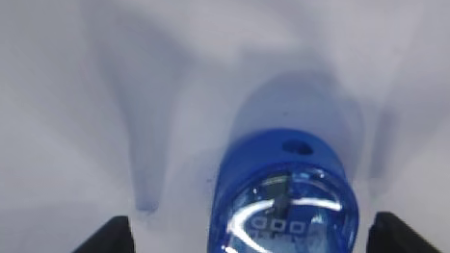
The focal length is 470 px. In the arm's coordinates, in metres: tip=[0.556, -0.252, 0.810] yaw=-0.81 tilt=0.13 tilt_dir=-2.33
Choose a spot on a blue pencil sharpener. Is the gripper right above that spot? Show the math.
Blue pencil sharpener: at (284, 216)
Where the gripper would land: (249, 228)
Error right in the picture ≈ 0.008 m
Error up in the picture ≈ 0.007 m
Picture right, in the arm's axes = (cos(yaw), sin(yaw)) = (cos(-0.81), sin(-0.81)) = (0.689, -0.724)
Picture up, in the arm's axes = (-sin(yaw), cos(yaw)) = (0.724, 0.689)
Move = error right × picture right + error up × picture up = 0.008 × (0.689, -0.724) + 0.007 × (0.724, 0.689) = (0.011, -0.001) m
Goal = tip + move = (0.556, -0.252) + (0.011, -0.001) = (0.567, -0.253) m
Length of the move = √(0.011² + (-0.001)²) = 0.011 m
Lined up (within 0.02 m)? 0.011 < 0.02, so yes
